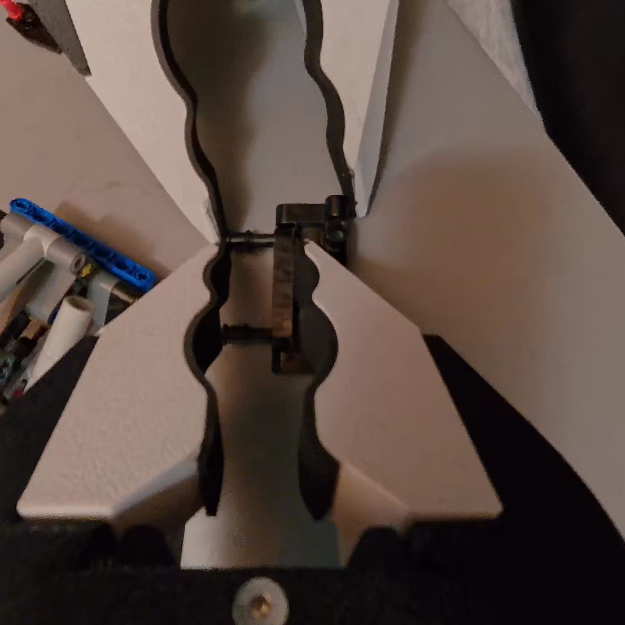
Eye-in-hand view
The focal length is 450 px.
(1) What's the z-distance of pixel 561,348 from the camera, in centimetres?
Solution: About 14.8 cm from the camera.
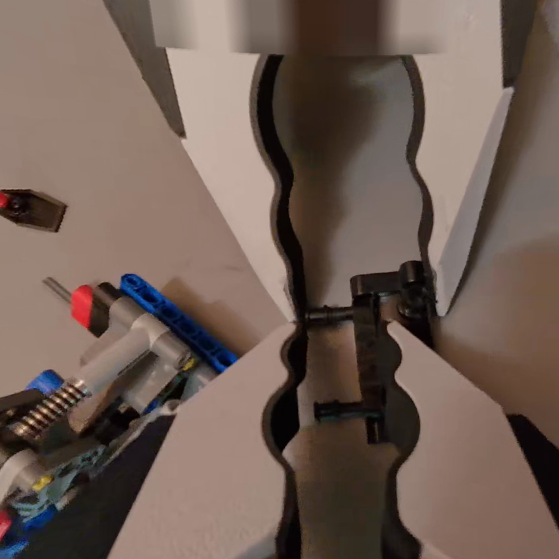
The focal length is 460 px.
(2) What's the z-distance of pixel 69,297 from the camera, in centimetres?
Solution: About 17.1 cm from the camera.
